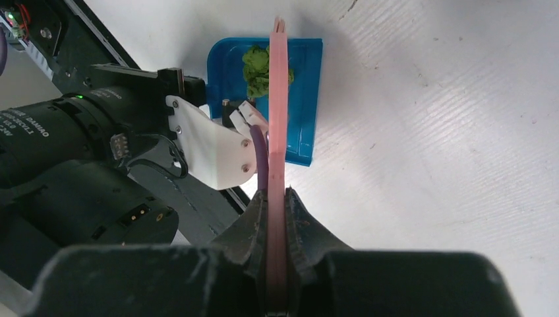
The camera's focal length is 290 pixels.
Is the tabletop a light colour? Yes, it's whitish.
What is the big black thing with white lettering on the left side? Part of a robot arm
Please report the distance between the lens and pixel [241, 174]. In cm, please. ~21.1 centimeters
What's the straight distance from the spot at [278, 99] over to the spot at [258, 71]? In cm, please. ~14.4 centimeters
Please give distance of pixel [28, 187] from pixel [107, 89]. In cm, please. ~9.7 centimeters
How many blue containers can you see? There is one blue container.
